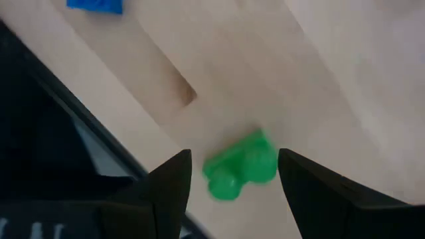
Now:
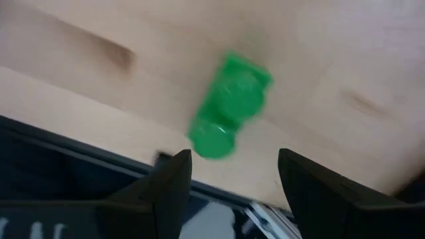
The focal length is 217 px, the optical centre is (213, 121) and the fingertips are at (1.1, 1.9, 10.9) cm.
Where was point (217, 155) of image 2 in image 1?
[223, 198]
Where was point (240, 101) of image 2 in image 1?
[258, 171]
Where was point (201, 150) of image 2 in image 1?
[214, 190]
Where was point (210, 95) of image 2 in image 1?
[233, 153]
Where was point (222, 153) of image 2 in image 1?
[226, 198]
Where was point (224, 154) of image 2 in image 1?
[228, 199]
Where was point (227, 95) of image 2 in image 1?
[252, 162]
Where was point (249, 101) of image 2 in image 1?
[265, 173]
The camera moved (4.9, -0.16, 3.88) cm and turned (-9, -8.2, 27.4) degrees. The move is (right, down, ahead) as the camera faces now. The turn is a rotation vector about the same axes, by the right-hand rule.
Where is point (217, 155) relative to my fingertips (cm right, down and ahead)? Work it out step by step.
Same point in image 1: (223, 198)
Lens distortion: small
Without the rotation = (223, 198) rotated by (9, 8.2, -27.4) degrees = (279, 144)
Parallax in x = 279 - 217 = 62 px
Pixels from centre = 279 - 213 = 66 px
Depth = (focal length * move right - pixels from centre * move ahead) / parallax = (217 * 4.9 - 66 * 3.88) / 62 = (1063.3 - 256.08) / 62 = 807.22 / 62 = 13.0 cm
Right of the camera = (x - centre x) * depth / focal length = (217 - 213) * 13.0 / 217 = 0.2 cm
Down from the camera = (y - centre y) * depth / focal length = (155 - 121) * 13.0 / 217 = 2.0 cm
Offset = (right, down, depth) - fingertips = (0.2, 2.0, 13.0) - (1.1, 1.9, 10.9) = (-0.9, 0.1, 2.1) cm
Between the fingers? no
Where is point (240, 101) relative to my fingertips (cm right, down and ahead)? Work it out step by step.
Same point in image 1: (258, 171)
Lens distortion: small
Without the rotation = (258, 171) rotated by (9, 8.2, -27.4) degrees = (300, 104)
Parallax in x = 300 - 240 = 60 px
Pixels from centre = 300 - 213 = 87 px
Depth = (focal length * move right - pixels from centre * move ahead) / parallax = (217 * 4.9 - 87 * 3.88) / 60 = (1063.3 - 337.56) / 60 = 725.74 / 60 = 12.1 cm
Right of the camera = (x - centre x) * depth / focal length = (240 - 213) * 12.1 / 217 = 1.5 cm
Down from the camera = (y - centre y) * depth / focal length = (101 - 121) * 12.1 / 217 = -1.1 cm
Offset = (right, down, depth) - fingertips = (1.5, -1.1, 12.1) - (1.1, 1.9, 10.9) = (0.4, -3.0, 1.2) cm
Between the fingers? no
